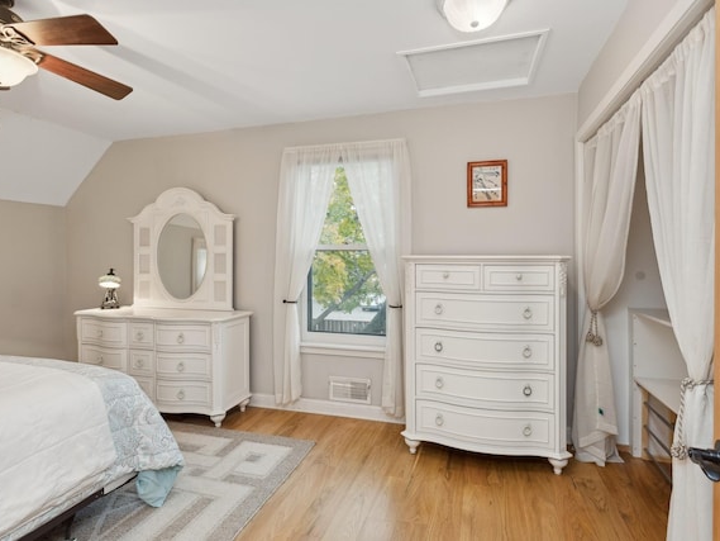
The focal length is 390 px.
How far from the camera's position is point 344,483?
7.49 ft

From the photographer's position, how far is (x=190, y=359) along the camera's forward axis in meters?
3.10

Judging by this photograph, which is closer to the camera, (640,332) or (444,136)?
(640,332)

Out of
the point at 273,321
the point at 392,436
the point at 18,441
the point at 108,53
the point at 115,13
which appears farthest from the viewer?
the point at 273,321

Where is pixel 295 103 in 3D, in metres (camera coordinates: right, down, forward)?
(-0.48, -1.25, 2.92)

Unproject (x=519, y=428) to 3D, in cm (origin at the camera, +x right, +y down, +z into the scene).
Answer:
(96, 95, 229)

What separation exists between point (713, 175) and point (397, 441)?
2371mm

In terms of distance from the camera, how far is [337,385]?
326 cm

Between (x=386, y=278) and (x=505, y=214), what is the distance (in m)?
1.01

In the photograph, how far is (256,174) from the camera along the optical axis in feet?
11.3

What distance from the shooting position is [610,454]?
244cm

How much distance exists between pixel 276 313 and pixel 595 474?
2.55 metres

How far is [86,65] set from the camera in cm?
240

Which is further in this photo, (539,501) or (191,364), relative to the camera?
(191,364)

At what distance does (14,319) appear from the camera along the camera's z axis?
375 cm

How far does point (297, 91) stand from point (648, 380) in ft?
9.95

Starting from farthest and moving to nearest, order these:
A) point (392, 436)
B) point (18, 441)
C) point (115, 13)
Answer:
point (392, 436) → point (115, 13) → point (18, 441)

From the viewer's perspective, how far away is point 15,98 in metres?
2.87

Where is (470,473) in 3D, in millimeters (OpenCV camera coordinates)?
(681, 1248, 2348)

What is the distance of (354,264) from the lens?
3.30 m

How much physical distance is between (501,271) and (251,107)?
2.23 metres

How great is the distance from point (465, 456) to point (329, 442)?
3.12ft

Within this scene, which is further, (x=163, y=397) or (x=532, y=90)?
(x=163, y=397)
